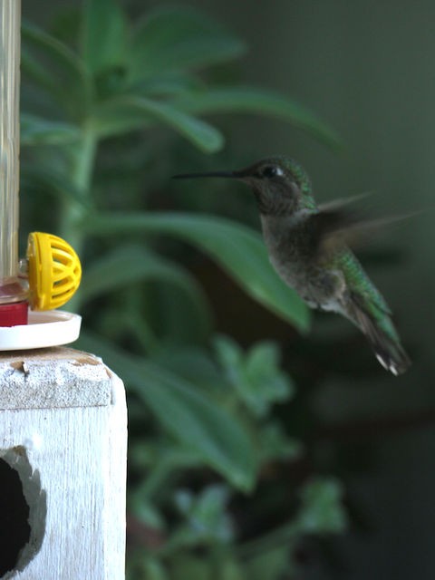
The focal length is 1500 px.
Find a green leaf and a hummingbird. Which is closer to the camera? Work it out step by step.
Green leaf: at (220, 248), depth ≈ 57.8 cm
Hummingbird: at (317, 252), depth ≈ 40.3 cm
Comparison: 40.3 < 57.8
Closer: hummingbird
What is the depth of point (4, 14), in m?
0.424
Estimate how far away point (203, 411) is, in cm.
60.3
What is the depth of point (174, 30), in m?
0.674
